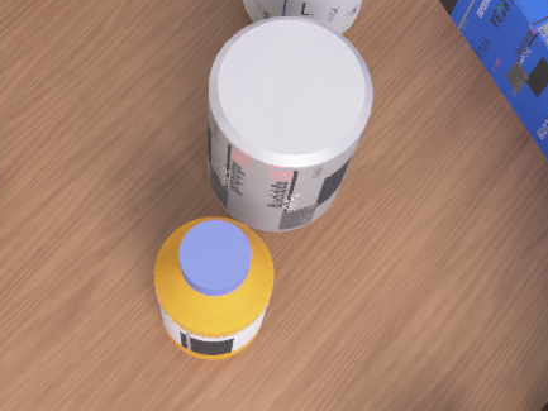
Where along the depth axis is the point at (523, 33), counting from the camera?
roughly 0.510 m
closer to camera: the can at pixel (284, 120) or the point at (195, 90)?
the can at pixel (284, 120)
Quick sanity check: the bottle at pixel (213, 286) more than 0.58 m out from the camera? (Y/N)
N
